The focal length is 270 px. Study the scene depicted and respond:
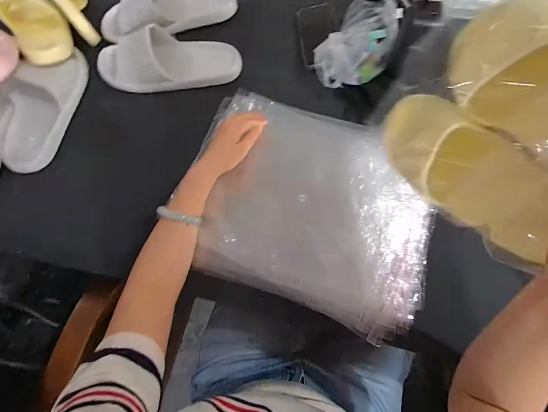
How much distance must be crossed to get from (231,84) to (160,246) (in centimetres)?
35.6

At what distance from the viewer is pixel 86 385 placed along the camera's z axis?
256mm

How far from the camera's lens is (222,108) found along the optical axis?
0.537m

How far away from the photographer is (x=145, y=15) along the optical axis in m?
0.542

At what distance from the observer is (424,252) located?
0.433 metres

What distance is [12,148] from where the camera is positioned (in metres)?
0.502

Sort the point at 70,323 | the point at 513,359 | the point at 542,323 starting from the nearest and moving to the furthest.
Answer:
the point at 542,323, the point at 513,359, the point at 70,323

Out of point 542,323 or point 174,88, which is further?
point 174,88

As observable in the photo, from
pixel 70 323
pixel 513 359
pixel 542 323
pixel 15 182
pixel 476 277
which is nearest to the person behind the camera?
pixel 542 323

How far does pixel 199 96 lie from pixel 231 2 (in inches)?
9.04

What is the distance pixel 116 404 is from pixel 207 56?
1.889 feet

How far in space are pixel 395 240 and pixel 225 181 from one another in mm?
295

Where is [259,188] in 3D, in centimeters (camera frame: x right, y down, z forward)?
(-2.6, -3.1, 46.9)

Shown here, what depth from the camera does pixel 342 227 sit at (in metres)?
0.440

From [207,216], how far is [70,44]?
47.4 cm

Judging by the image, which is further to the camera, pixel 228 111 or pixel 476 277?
pixel 228 111

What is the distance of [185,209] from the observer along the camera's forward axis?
43.8 centimetres

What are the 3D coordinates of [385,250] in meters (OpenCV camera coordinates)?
(0.175, 0.071, 0.430)

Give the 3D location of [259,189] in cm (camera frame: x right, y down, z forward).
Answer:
(-2.4, -2.8, 46.9)

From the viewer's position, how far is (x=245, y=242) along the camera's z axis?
1.451 ft

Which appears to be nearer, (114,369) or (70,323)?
(114,369)

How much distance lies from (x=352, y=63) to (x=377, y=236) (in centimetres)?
31.4

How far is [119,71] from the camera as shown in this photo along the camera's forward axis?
0.545 m
